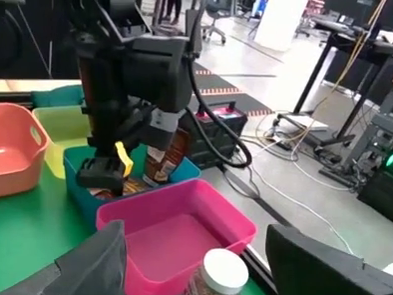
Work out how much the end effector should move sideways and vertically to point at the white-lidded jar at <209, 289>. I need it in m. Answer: Right 0.027 metres; down 0.152 metres.
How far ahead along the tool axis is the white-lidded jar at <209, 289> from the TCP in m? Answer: 0.159 metres.
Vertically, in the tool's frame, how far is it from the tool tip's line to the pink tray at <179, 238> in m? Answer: Down 0.193 metres.
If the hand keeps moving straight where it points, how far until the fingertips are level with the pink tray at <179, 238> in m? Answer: 0.321 metres.
